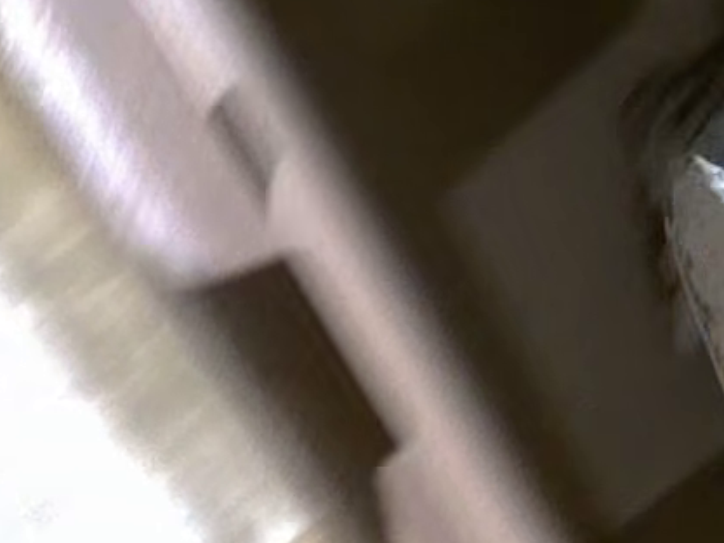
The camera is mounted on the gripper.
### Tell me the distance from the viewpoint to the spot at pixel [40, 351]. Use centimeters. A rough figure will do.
60 cm.

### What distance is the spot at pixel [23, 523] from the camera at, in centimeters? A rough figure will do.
62 cm.

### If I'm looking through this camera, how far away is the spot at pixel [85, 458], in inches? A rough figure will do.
25 in.

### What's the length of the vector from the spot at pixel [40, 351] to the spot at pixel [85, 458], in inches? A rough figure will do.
3 in.

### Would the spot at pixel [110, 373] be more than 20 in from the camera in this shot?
Yes.

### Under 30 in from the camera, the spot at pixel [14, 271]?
Yes.

